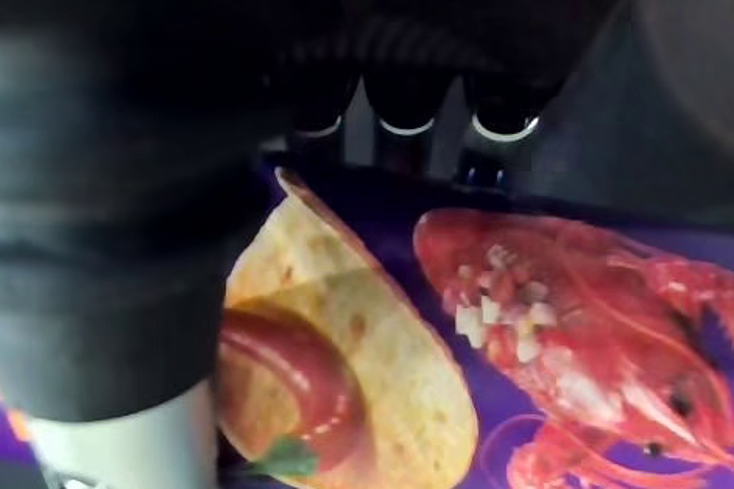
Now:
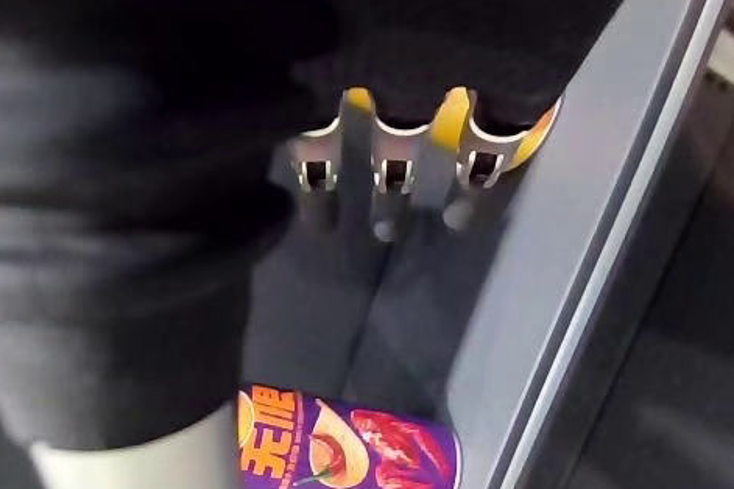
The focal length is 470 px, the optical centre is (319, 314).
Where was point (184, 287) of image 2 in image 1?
on the gripper
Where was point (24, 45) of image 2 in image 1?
on the gripper
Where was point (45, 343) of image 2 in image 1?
on the gripper
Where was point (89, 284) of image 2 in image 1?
on the gripper
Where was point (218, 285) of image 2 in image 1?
on the gripper
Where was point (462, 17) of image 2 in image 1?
on the gripper
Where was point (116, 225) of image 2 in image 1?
on the gripper
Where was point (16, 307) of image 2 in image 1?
on the gripper
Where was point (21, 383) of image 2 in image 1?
on the gripper
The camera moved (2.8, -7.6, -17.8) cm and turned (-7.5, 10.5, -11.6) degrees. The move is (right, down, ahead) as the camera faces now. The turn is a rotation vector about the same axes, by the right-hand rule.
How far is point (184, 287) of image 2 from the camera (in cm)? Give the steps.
Match in image 1: it moves with the camera, so can't triangulate
Depth: about 5.6 cm
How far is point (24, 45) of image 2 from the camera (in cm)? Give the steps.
Match in image 1: it moves with the camera, so can't triangulate
Depth: about 4.0 cm
